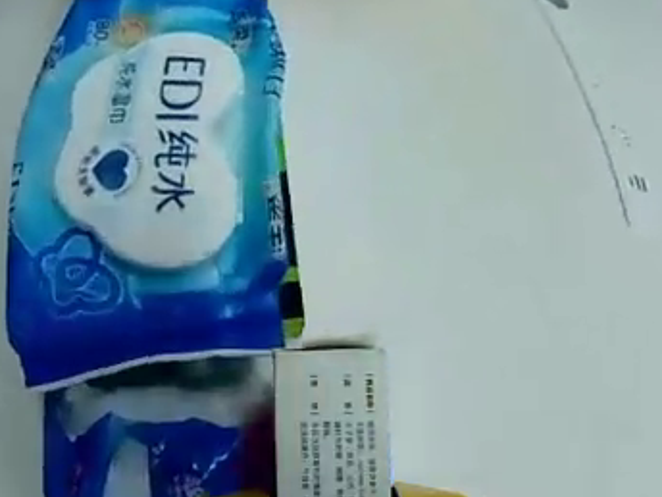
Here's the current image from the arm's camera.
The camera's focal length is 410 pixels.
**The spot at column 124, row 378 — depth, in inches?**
4.5 inches.

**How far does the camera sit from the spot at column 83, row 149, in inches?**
5.1 inches.

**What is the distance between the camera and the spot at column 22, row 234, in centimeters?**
11.6 centimeters.

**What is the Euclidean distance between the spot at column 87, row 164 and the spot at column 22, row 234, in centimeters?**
3.5 centimeters.

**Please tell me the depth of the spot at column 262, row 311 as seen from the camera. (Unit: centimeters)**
13.2 centimeters.

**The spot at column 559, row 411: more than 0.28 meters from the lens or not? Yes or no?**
No.

